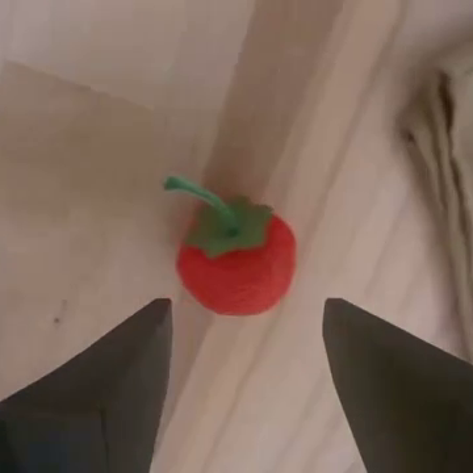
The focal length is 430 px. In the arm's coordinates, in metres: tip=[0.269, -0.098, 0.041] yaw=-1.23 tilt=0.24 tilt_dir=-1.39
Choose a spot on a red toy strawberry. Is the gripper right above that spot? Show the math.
Red toy strawberry: pixel (235, 263)
Where the gripper would land: (230, 271)
Error right in the image ≈ 0.002 m
Error up in the image ≈ 0.002 m
Image right, in the arm's axes = (cos(yaw), sin(yaw)) = (cos(-1.23), sin(-1.23)) = (0.334, -0.942)
Image up, in the arm's axes = (-sin(yaw), cos(yaw)) = (0.942, 0.334)
Move = error right · image right + error up · image up = 0.002 · (0.334, -0.942) + 0.002 · (0.942, 0.334) = (0.003, -0.001) m
New position = tip + move = (0.269, -0.098) + (0.003, -0.001) = (0.272, -0.099) m
Distance to move = √(0.003² + (-0.001)²) = 0.003 m
Lined up (within 0.02 m)? 0.003 < 0.02, so yes
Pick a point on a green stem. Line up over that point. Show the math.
Green stem: pixel (226, 212)
Where the gripper would land: (230, 271)
Error right in the image ≈ 0.000 m
Error up in the image ≈ 0.018 m
Image right, in the arm's axes = (cos(yaw), sin(yaw)) = (cos(-1.23), sin(-1.23)) = (0.334, -0.942)
Image up, in the arm's axes = (-sin(yaw), cos(yaw)) = (0.942, 0.334)
Move = error right · image right + error up · image up = 0.000 · (0.334, -0.942) + 0.018 · (0.942, 0.334) = (0.017, 0.006) m
New position = tip + move = (0.269, -0.098) + (0.017, 0.006) = (0.286, -0.092) m
Distance to move = √(0.017² + 0.006²) = 0.018 m
Lined up already (within 0.02 m)? 0.018 < 0.02, so yes
